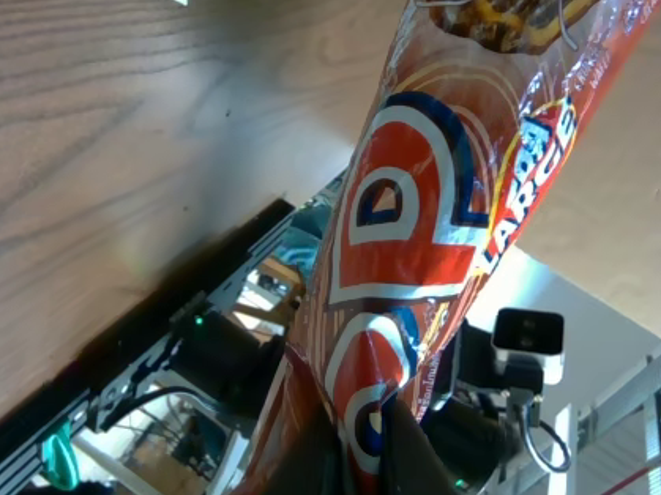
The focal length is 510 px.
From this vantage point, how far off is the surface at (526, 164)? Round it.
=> Its depth is about 8 cm.
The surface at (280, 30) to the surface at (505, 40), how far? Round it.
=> Best guess: 32 cm.
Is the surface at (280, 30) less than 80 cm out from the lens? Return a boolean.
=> true
